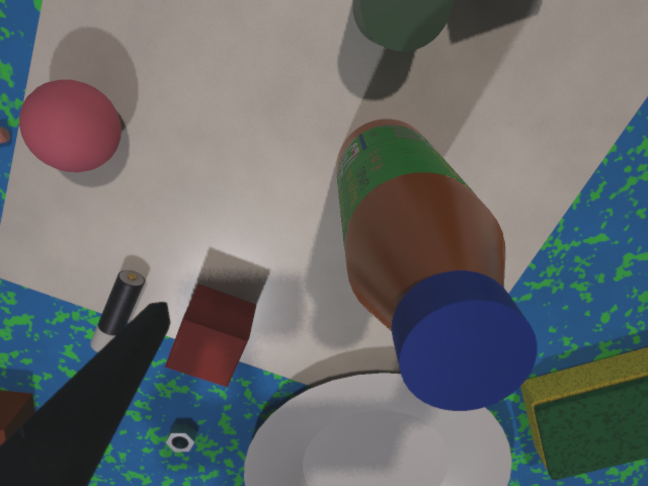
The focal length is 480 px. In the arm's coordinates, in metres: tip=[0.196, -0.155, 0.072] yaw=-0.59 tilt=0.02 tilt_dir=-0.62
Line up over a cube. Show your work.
Cube: at (212, 335)
Spot straight below the gripper: (403, 251)
Offset right in the picture ≈ -0.077 m
Offset up in the picture ≈ -0.089 m
Picture right, in the arm's axes = (cos(yaw), sin(yaw)) = (cos(-0.59), sin(-0.59)) = (0.831, -0.556)
Picture up, in the arm's axes = (-sin(yaw), cos(yaw)) = (0.556, 0.831)
Move = offset right * picture right + offset up * picture up = -0.077 * (0.831, -0.556) + (-0.089) * (0.556, 0.831) = (-0.113, -0.031) m
Goal = tip + move = (0.196, -0.155) + (-0.113, -0.031) = (0.083, -0.186) m
Distance to move = sqrt((-0.113)^2 + (-0.031)^2) = 0.117 m
Lined up before moving (within 0.02 m)? 0.117 >= 0.02, so no
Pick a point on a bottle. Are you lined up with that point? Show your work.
Bottle: at (430, 268)
Spot straight below the gripper: (403, 251)
Offset right in the picture ≈ 0.005 m
Offset up in the picture ≈ 0.000 m
Picture right, in the arm's axes = (cos(yaw), sin(yaw)) = (cos(-0.59), sin(-0.59)) = (0.831, -0.556)
Picture up, in the arm's axes = (-sin(yaw), cos(yaw)) = (0.556, 0.831)
Move = offset right * picture right + offset up * picture up = 0.005 * (0.831, -0.556) + 0.000 * (0.556, 0.831) = (0.004, -0.003) m
Goal = tip + move = (0.196, -0.155) + (0.004, -0.003) = (0.200, -0.158) m
Distance to move = sqrt(0.004^2 + (-0.003)^2) = 0.005 m
Lined up (within 0.02 m)? 0.005 < 0.02, so yes
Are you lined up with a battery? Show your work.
Battery: at (117, 308)
Spot straight below the gripper: (403, 251)
Offset right in the picture ≈ -0.131 m
Offset up in the picture ≈ -0.085 m
Picture right, in the arm's axes = (cos(yaw), sin(yaw)) = (cos(-0.59), sin(-0.59)) = (0.831, -0.556)
Picture up, in the arm's axes = (-sin(yaw), cos(yaw)) = (0.556, 0.831)
Move = offset right * picture right + offset up * picture up = -0.131 * (0.831, -0.556) + (-0.085) * (0.556, 0.831) = (-0.156, 0.002) m
Goal = tip + move = (0.196, -0.155) + (-0.156, 0.002) = (0.040, -0.153) m
Distance to move = sqrt((-0.156)^2 + 0.002^2) = 0.156 m
Lined up (within 0.02 m)? 0.156 >= 0.02, so no
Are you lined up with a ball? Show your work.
Ball: at (70, 126)
Spot straight below the gripper: (403, 251)
Offset right in the picture ≈ -0.123 m
Offset up in the picture ≈ 0.016 m
Picture right, in the arm's axes = (cos(yaw), sin(yaw)) = (cos(-0.59), sin(-0.59)) = (0.831, -0.556)
Picture up, in the arm's axes = (-sin(yaw), cos(yaw)) = (0.556, 0.831)
Move = offset right * picture right + offset up * picture up = -0.123 * (0.831, -0.556) + 0.016 * (0.556, 0.831) = (-0.093, 0.082) m
Goal = tip + move = (0.196, -0.155) + (-0.093, 0.082) = (0.103, -0.073) m
Distance to move = sqrt((-0.093)^2 + 0.082^2) = 0.124 m
Lined up (within 0.02 m)? 0.124 >= 0.02, so no
